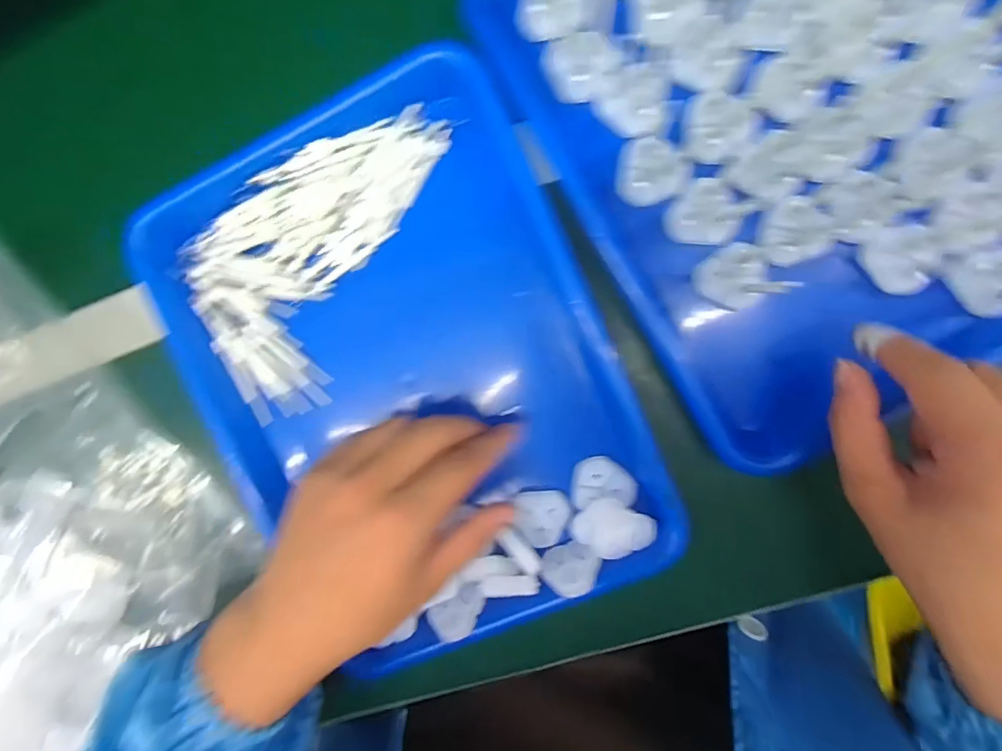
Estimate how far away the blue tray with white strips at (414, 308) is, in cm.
31.8
